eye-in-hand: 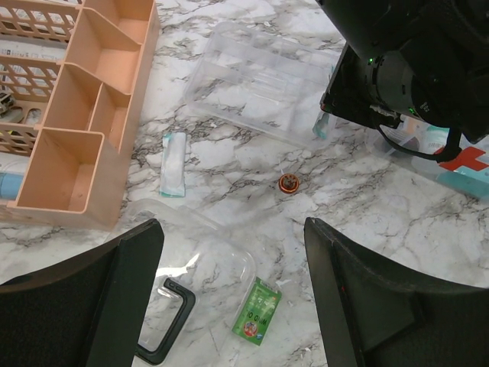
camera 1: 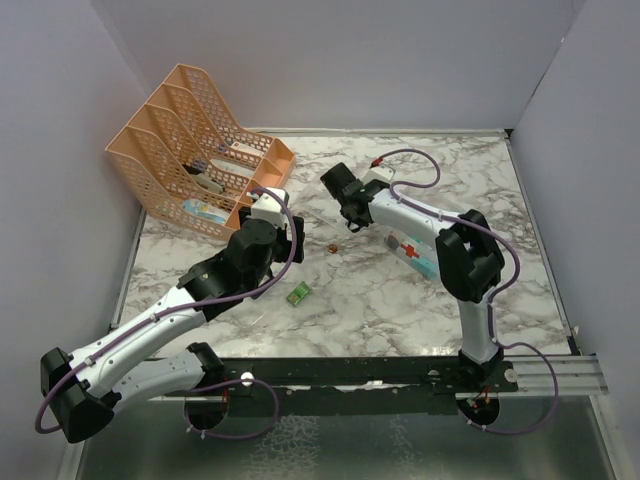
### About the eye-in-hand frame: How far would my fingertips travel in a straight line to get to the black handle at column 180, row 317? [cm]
20.7 cm.

